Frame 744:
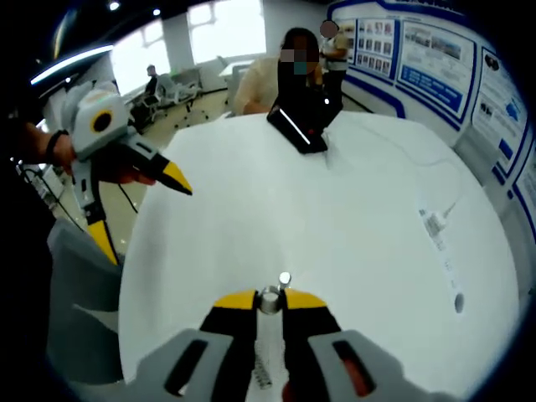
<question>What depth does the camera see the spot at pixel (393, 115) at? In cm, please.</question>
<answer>182.5 cm</answer>
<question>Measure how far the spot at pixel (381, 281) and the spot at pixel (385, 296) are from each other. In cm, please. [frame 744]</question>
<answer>2.4 cm</answer>
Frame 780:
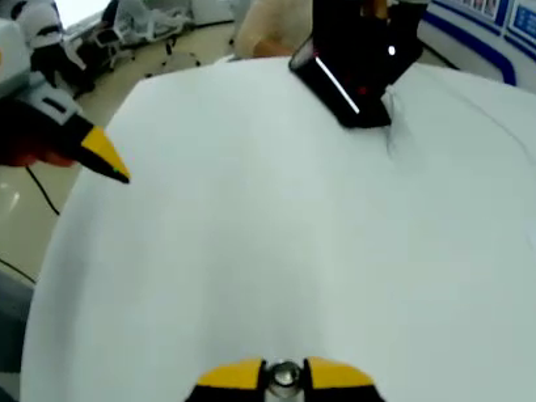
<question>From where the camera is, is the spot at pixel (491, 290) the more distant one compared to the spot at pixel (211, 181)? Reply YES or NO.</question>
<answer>NO</answer>
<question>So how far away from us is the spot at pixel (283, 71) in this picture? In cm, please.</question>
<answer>45.8 cm</answer>
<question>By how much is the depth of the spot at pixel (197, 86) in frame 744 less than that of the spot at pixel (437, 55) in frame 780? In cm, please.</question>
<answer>55.3 cm</answer>
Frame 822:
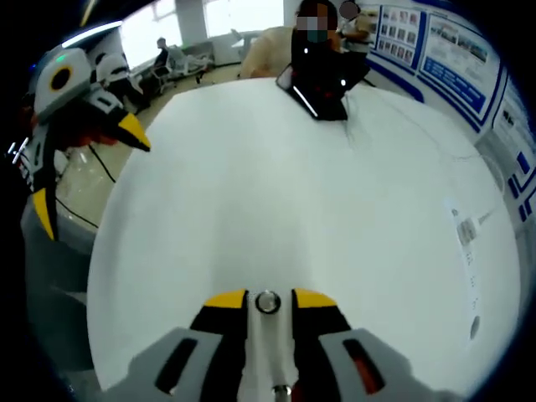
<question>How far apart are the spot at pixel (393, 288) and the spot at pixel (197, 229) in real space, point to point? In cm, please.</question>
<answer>22.0 cm</answer>
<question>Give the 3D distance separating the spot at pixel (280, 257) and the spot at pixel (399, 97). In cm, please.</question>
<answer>65.3 cm</answer>
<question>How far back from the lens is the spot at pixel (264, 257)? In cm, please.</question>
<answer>16.2 cm</answer>
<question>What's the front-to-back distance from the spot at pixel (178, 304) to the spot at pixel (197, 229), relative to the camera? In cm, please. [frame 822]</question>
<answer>4.2 cm</answer>
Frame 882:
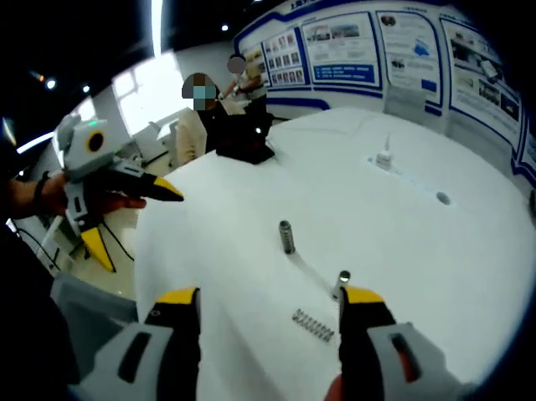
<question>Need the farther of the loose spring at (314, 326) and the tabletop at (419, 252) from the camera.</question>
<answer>The tabletop</answer>
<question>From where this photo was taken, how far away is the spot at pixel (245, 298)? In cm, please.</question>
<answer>20.1 cm</answer>
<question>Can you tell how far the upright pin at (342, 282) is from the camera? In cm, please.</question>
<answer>14.3 cm</answer>
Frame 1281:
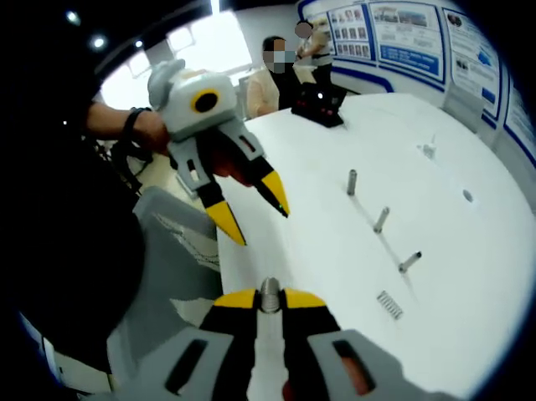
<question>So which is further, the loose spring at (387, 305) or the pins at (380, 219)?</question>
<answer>The pins</answer>
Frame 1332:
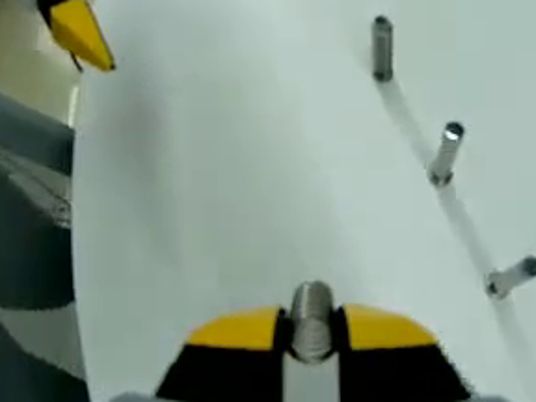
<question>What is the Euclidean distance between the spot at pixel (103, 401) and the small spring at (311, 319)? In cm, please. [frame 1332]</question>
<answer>20.9 cm</answer>
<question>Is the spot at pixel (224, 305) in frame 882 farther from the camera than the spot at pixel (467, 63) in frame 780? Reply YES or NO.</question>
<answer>NO</answer>
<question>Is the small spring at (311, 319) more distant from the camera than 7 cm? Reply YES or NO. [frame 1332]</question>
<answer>YES</answer>
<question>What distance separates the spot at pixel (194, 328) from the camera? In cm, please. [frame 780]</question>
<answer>18.7 cm</answer>
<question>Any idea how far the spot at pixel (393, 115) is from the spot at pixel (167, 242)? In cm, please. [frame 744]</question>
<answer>286.3 cm</answer>
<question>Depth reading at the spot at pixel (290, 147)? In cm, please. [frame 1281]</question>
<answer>46.9 cm</answer>
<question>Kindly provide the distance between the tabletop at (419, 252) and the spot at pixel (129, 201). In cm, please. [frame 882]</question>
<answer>42.1 cm</answer>
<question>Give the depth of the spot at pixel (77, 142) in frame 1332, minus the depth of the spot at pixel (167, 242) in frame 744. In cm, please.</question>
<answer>8.1 cm</answer>
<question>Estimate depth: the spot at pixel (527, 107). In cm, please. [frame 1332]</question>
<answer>23.9 cm</answer>
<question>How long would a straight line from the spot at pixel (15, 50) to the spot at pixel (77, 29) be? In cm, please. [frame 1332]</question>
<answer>233.0 cm</answer>
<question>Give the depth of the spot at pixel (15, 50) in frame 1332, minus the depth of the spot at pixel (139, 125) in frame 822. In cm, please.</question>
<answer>173.4 cm</answer>
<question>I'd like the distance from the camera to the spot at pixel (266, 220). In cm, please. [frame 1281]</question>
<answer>33.3 cm</answer>
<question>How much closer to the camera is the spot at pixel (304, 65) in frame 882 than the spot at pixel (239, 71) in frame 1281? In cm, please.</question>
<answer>106.1 cm</answer>
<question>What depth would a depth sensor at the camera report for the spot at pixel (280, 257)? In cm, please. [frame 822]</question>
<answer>16.2 cm</answer>
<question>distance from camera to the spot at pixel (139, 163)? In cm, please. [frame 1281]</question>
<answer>262.1 cm</answer>
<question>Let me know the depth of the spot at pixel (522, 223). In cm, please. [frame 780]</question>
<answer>21.8 cm</answer>
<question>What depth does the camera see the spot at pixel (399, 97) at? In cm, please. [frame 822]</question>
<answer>39.5 cm</answer>
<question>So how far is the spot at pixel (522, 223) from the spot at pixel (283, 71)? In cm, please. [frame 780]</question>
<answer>44.0 cm</answer>
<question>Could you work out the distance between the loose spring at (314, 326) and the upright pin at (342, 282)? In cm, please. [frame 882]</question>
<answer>6.8 cm</answer>
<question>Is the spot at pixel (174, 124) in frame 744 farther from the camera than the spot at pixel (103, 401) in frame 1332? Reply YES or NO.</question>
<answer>YES</answer>
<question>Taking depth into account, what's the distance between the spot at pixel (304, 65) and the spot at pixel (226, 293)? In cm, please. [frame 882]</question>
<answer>299.9 cm</answer>
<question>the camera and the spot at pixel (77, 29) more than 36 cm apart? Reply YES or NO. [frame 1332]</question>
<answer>NO</answer>
